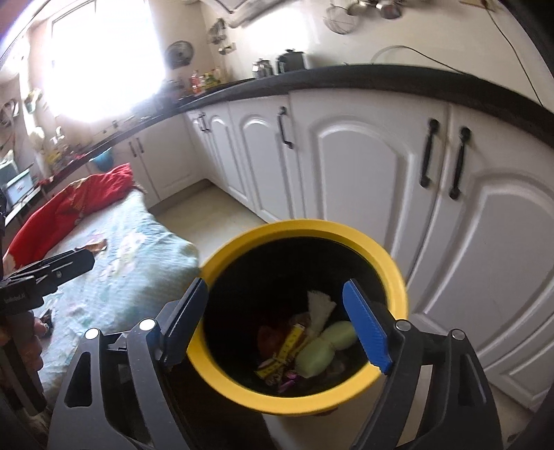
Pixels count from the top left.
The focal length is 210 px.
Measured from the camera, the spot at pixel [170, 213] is 149.9 cm away.
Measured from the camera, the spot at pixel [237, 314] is 33.2 cm away.
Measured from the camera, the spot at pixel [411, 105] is 25.3 cm away.
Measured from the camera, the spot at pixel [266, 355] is 33.7 cm away.
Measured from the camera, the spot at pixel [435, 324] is 40.7 cm away.
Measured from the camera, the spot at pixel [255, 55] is 115.9 cm away.
